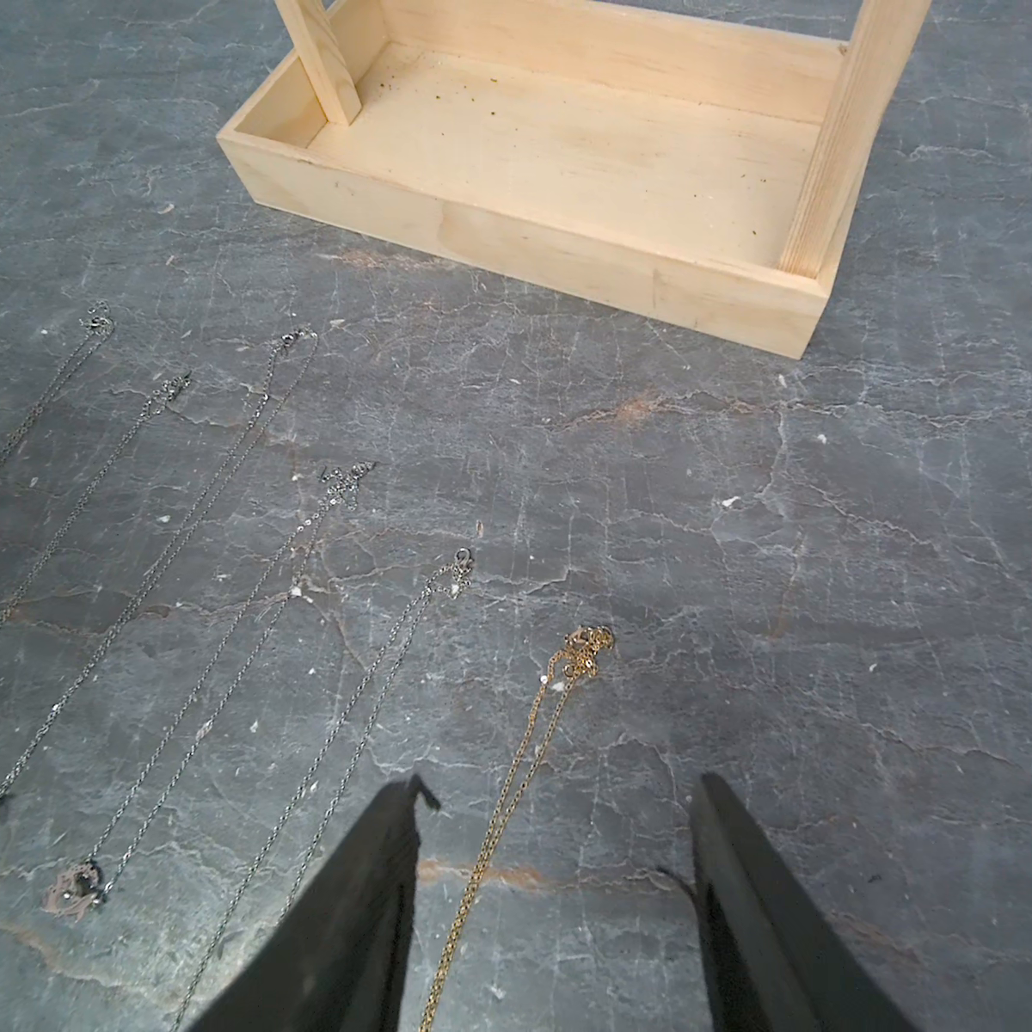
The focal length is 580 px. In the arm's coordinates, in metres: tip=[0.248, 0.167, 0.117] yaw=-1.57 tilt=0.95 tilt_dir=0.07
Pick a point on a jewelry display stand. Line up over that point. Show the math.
Jewelry display stand: pixel (625, 156)
Going straight down, the gripper lands at: (583, 829)
Offset right in the image: about 0.028 m
Offset up in the image: about 0.304 m
Image right, in the arm's axes = (cos(yaw), sin(yaw)) = (cos(-1.57), sin(-1.57)) = (0.001, -1.000)
Image up, in the arm's axes = (-sin(yaw), cos(yaw)) = (1.000, 0.001)
Move = offset right * image right + offset up * image up = 0.028 * (0.001, -1.000) + 0.304 * (1.000, 0.001) = (0.304, -0.028) m
Target = tip + move = (0.248, 0.167) + (0.304, -0.028) = (0.552, 0.139) m
Length of the move = sqrt(0.304^2 + (-0.028)^2) = 0.305 m
Lined up to begin with (within 0.02 m)? 0.305 >= 0.02, so no
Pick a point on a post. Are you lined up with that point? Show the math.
Post: pixel (883, 66)
Going straight down, the gripper lands at: (583, 829)
Offset right in the image: about 0.098 m
Offset up in the image: about 0.190 m
Image right, in the arm's axes = (cos(yaw), sin(yaw)) = (cos(-1.57), sin(-1.57)) = (0.001, -1.000)
Image up, in the arm's axes = (-sin(yaw), cos(yaw)) = (1.000, 0.001)
Move = offset right * image right + offset up * image up = 0.098 * (0.001, -1.000) + 0.190 * (1.000, 0.001) = (0.190, -0.098) m
Target = tip + move = (0.248, 0.167) + (0.190, -0.098) = (0.438, 0.069) m
Length of the move = sqrt(0.190^2 + (-0.098)^2) = 0.214 m
Lined up (within 0.02 m)? 0.214 >= 0.02, so no
